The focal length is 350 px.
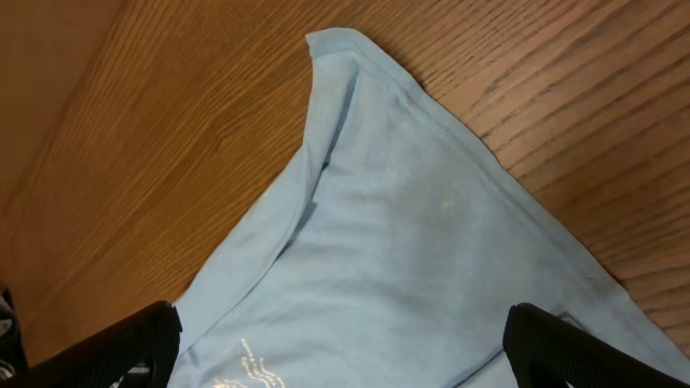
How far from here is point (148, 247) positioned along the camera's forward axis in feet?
1.176

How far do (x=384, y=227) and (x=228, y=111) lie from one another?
0.158m

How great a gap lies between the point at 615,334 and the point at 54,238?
0.591 m

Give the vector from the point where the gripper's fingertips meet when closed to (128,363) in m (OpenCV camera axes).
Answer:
(-0.045, 0.001, -0.021)

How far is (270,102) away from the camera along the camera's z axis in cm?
26.0

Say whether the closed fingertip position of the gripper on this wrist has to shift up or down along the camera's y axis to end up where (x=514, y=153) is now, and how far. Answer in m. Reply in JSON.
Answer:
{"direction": "up", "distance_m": 0.056}

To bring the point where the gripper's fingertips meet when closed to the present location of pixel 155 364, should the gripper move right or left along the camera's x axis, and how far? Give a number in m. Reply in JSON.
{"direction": "left", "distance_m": 0.045}

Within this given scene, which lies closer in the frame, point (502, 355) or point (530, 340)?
point (530, 340)

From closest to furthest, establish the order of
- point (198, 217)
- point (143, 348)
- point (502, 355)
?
point (143, 348) → point (502, 355) → point (198, 217)

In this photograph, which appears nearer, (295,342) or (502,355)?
(502,355)

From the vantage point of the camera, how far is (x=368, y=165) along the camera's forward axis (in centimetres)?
22.7

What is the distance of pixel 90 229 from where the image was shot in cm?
41.1

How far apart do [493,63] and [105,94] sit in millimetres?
371

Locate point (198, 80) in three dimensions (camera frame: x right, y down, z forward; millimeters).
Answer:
(-120, -94, 292)

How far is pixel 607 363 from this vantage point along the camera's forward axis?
0.061 meters

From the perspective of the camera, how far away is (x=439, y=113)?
0.202 meters

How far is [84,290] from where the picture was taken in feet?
1.431

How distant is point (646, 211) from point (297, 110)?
0.207 metres

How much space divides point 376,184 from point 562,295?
120mm

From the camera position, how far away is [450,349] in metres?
0.219

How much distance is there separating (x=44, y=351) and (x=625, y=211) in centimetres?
71.8

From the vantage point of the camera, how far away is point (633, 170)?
0.537 ft

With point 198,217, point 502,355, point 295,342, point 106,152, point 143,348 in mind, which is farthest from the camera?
point 106,152

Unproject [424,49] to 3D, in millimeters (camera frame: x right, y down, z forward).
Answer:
(48, -83, 202)

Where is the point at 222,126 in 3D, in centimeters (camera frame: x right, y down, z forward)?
(-9.8, -5.4, 28.7)

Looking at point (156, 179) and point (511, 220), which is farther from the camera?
point (156, 179)

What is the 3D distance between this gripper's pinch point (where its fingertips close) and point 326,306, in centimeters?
17.3
